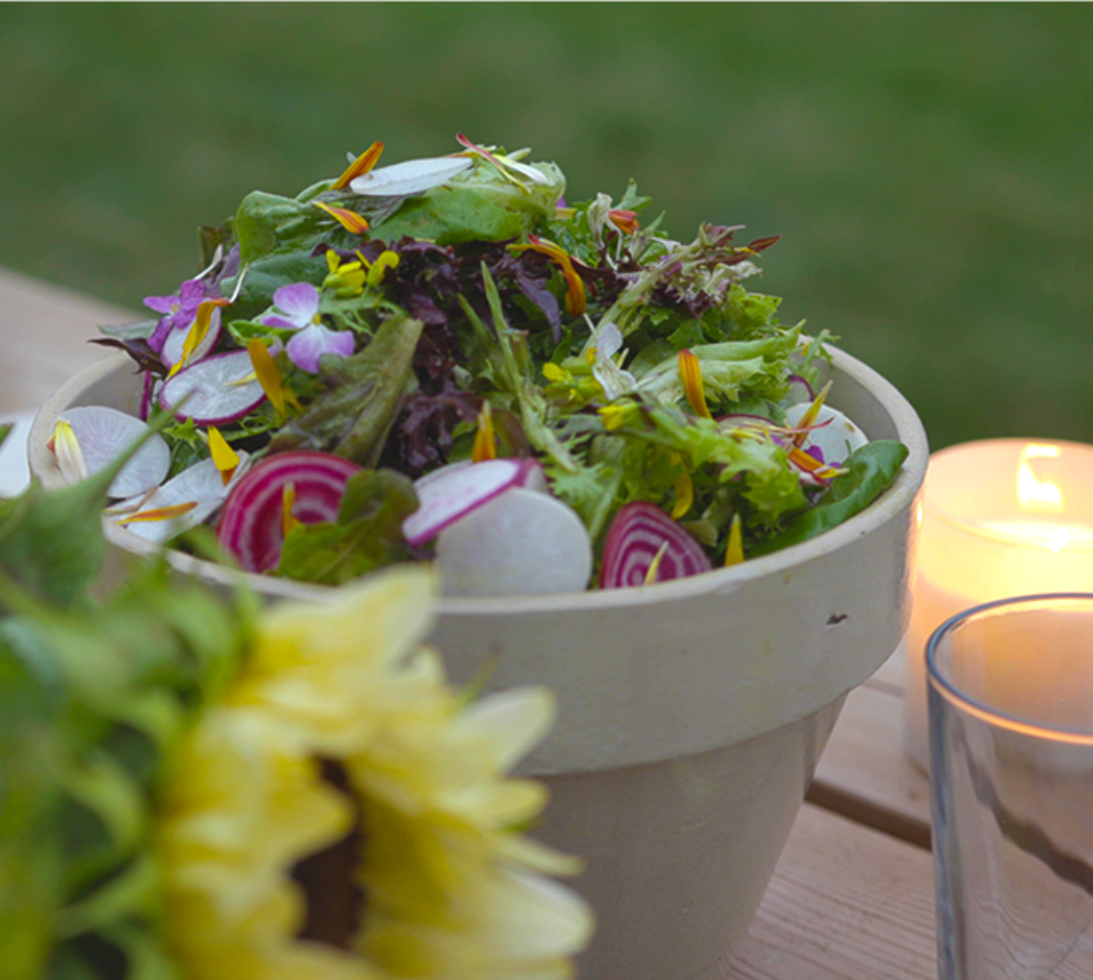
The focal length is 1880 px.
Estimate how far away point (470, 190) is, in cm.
59.6
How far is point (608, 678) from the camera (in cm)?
48.4
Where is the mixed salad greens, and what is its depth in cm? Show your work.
Position in the image: (476, 387)
Edge pixels: (65, 413), (900, 445)
Apparent span = sqrt((900 - 65)^2 + (445 - 413)^2) = 836 px
Physical span ≈ 24.8 cm
Distance from the camera = focal length * physical span / apparent span = 1880 * 24.8 / 836 = 55.8 cm
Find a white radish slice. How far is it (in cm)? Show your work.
Position in the image: (516, 548)
Edge pixels: (438, 556), (590, 540)
Apparent span = sqrt((590 - 438)^2 + (556 - 540)^2) = 153 px
Physical span ≈ 4.0 cm
Distance from the camera = focal length * physical span / apparent span = 1880 * 4.0 / 153 = 49.2 cm
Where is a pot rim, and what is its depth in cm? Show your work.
Position in the image: (555, 603)
Edge pixels: (34, 474), (915, 494)
Apparent span = sqrt((915 - 34)^2 + (494 - 474)^2) = 881 px
Physical span ≈ 24.1 cm
Distance from the camera = focal length * physical span / apparent span = 1880 * 24.1 / 881 = 51.4 cm
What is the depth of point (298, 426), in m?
0.539
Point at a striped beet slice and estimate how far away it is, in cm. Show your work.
Position in the image: (267, 503)
Edge pixels: (224, 547), (339, 457)
Apparent span = sqrt((339 - 224)^2 + (547 - 457)^2) = 146 px
Physical span ≈ 4.0 cm
Distance from the camera = focal length * physical span / apparent span = 1880 * 4.0 / 146 = 51.5 cm
